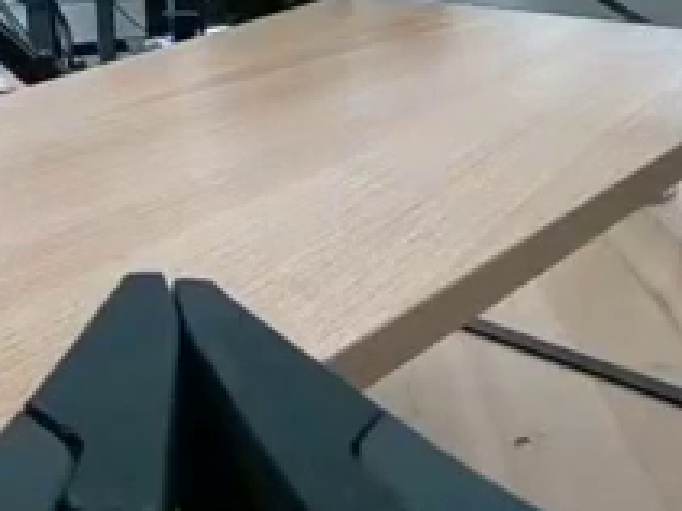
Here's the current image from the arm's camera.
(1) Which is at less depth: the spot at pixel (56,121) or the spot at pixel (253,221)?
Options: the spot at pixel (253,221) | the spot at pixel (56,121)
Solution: the spot at pixel (253,221)
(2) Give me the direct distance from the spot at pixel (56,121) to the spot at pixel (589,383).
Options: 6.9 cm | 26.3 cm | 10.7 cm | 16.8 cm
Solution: 26.3 cm
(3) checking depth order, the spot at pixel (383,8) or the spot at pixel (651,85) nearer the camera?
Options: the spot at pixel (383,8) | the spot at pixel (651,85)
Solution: the spot at pixel (651,85)
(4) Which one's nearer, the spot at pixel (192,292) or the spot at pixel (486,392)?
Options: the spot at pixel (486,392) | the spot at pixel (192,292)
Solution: the spot at pixel (192,292)
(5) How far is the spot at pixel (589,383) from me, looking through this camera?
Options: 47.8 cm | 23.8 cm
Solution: 47.8 cm
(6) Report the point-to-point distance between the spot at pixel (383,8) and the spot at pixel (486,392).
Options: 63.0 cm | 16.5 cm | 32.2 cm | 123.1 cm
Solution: 16.5 cm
